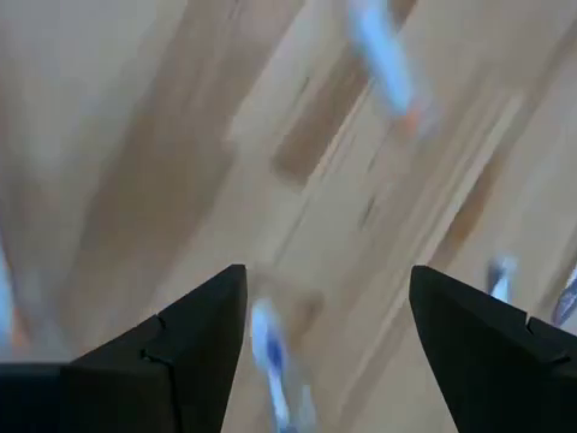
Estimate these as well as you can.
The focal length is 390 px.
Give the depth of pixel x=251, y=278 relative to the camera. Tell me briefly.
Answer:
The depth of pixel x=251, y=278 is 18.1 cm.
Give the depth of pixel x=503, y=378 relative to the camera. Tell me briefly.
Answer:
The depth of pixel x=503, y=378 is 6.5 cm.
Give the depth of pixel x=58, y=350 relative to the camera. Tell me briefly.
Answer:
The depth of pixel x=58, y=350 is 15.6 cm.
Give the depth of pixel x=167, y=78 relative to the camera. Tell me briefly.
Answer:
The depth of pixel x=167, y=78 is 14.9 cm.
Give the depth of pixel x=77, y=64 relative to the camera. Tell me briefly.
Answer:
The depth of pixel x=77, y=64 is 13.7 cm.
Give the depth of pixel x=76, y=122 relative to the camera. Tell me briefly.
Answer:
The depth of pixel x=76, y=122 is 14.1 cm.
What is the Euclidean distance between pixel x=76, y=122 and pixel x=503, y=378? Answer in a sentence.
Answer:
Measured point to point, pixel x=76, y=122 and pixel x=503, y=378 are 15.0 cm apart.
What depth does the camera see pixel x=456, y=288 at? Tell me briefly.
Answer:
The depth at pixel x=456, y=288 is 8.7 cm.
